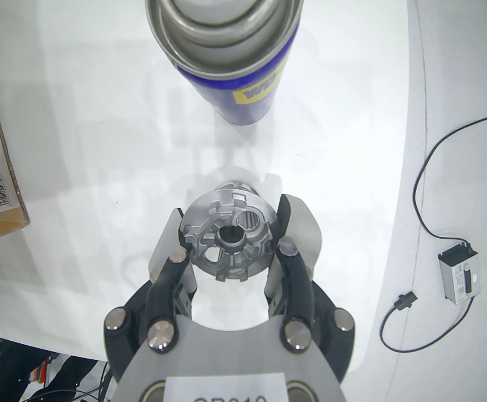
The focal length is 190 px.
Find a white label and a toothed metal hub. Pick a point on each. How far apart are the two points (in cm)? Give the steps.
White label: pixel (224, 388), depth: about 4.5 cm
Toothed metal hub: pixel (227, 240), depth: about 10.2 cm
Difference in the image plane: about 2.5 cm
Depth difference = 10.2 - 4.5 = 5.7 cm
Straight-line distance = sqrt(difference in the image plane^2 + depth difference^2) = sqrt(2.5^2 + 5.7^2) = 6.2 cm
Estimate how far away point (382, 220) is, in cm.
13.9
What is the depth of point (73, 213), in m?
0.176
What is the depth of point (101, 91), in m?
0.140
